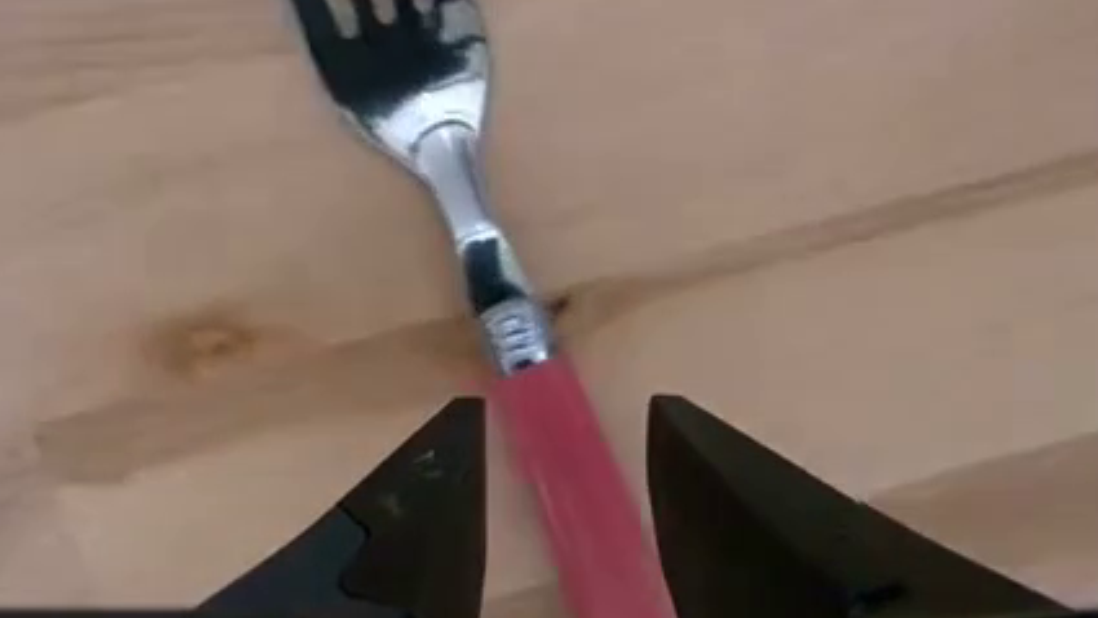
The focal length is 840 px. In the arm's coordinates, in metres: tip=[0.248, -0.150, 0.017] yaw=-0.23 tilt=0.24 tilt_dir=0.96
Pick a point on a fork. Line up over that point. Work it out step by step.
Fork: pixel (422, 107)
Going straight down, the gripper lands at: (524, 380)
Offset right in the image: about -0.016 m
Offset up in the image: about 0.047 m
Image right, in the arm's axes = (cos(yaw), sin(yaw)) = (cos(-0.23), sin(-0.23)) = (0.974, -0.228)
Image up, in the arm's axes = (-sin(yaw), cos(yaw)) = (0.228, 0.974)
Move = offset right * image right + offset up * image up = -0.016 * (0.974, -0.228) + 0.047 * (0.228, 0.974) = (-0.005, 0.049) m
Goal = tip + move = (0.248, -0.150) + (-0.005, 0.049) = (0.243, -0.101) m
Length of the move = sqrt((-0.005)^2 + 0.049^2) = 0.049 m
Already lined up (within 0.02 m)? 0.049 >= 0.02, so no
